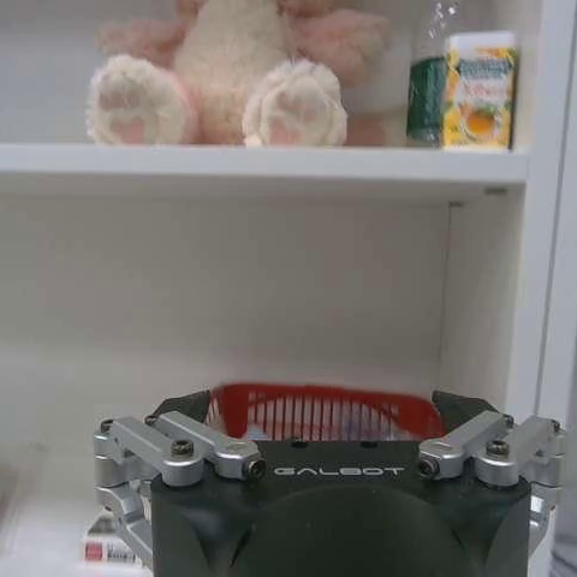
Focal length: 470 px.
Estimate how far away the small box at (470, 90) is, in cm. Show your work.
True span ≈ 4.3 cm
Opposite edges: (445, 89), (514, 92)
Span in pixels = sqrt((514 - 445)^2 + (92 - 89)^2) = 69 px
Depth = focal length * true span / span in pixels = 470 * 4.3 / 69 = 29.3 cm
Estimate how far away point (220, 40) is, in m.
0.39
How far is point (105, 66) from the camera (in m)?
0.31
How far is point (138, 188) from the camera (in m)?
0.41
